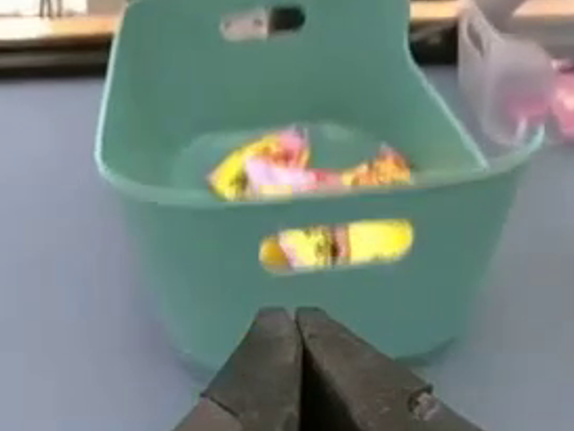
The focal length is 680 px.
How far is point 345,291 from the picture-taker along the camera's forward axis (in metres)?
0.283

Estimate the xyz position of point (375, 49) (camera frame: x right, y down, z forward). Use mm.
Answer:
(59, -113, 472)

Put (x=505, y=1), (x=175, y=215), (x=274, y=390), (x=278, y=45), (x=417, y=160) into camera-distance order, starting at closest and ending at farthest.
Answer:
1. (x=274, y=390)
2. (x=175, y=215)
3. (x=417, y=160)
4. (x=278, y=45)
5. (x=505, y=1)

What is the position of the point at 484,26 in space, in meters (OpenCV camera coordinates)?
(0.135, -0.131, 0.487)

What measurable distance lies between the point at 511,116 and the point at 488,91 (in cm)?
2.4

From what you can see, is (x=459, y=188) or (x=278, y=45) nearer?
(x=459, y=188)

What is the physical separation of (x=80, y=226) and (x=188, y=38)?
0.482 feet

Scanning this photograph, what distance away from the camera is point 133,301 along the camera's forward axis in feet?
1.247

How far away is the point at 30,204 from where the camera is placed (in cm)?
46.4

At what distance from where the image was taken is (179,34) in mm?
462

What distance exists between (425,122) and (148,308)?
0.194 m

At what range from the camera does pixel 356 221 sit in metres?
0.257

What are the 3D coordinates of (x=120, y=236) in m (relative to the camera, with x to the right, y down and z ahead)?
(-0.107, 0.014, 0.430)

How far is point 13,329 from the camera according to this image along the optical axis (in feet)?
1.195

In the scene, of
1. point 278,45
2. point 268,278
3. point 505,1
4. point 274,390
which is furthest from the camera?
point 505,1

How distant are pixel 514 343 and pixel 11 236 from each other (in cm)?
31.0

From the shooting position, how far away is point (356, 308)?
291 mm

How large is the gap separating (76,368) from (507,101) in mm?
343

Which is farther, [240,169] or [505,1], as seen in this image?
[505,1]

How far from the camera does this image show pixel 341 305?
289 mm

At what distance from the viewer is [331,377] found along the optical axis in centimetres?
8.0

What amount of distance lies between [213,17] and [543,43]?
0.990ft

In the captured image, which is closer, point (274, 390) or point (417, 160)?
point (274, 390)
